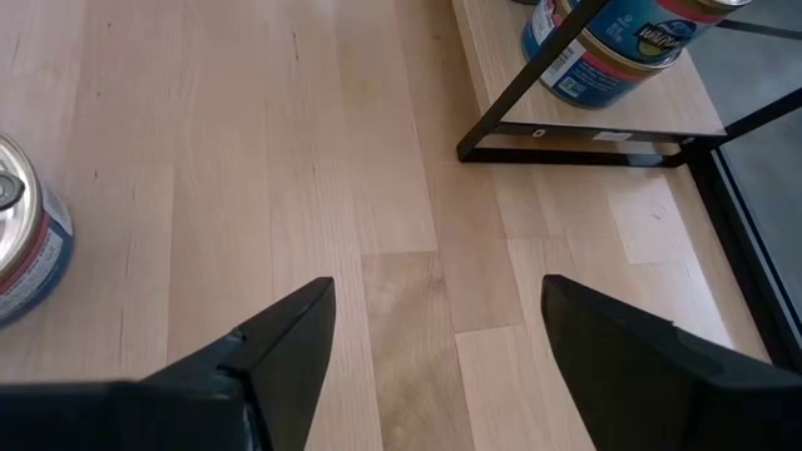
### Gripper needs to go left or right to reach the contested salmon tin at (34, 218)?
left

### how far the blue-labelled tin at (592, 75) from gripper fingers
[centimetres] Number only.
18.8

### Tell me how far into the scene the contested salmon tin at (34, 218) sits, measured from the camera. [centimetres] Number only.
15.0

